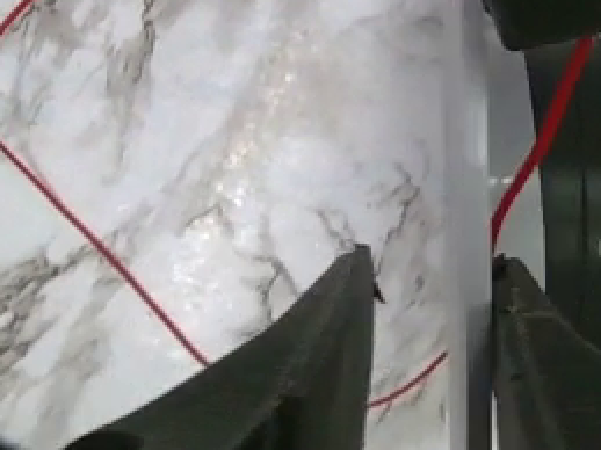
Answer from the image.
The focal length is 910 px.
Can you tell how far pixel (502, 300) is from the camera? Measure in m.
The camera is separated from pixel (502, 300) by 0.123 m.

Can you tell how far pixel (200, 209) is from the camera? Measure in m.
The camera is separated from pixel (200, 209) by 0.329 m.

Can you tell how far pixel (544, 446) is from the camera? Measure in m.
The camera is separated from pixel (544, 446) by 0.074 m.

Can you tell how far pixel (147, 89) is from the camera? Measure in m.
The camera is separated from pixel (147, 89) by 0.322 m.

Can you tell how far pixel (309, 144) is from the camera? Measure in m.
The camera is separated from pixel (309, 144) by 0.320 m.

Can you tell how far pixel (569, 390) is from the camera? Measure in m.
The camera is separated from pixel (569, 390) by 0.087 m.

Estimate the camera's range to pixel (233, 298). Measure in m.
Pixel (233, 298) appears at a camera distance of 0.335 m.

How far is it from pixel (309, 144) over to pixel (569, 390)? Measure in m.
The estimated distance from pixel (569, 390) to pixel (309, 144) is 0.238 m.

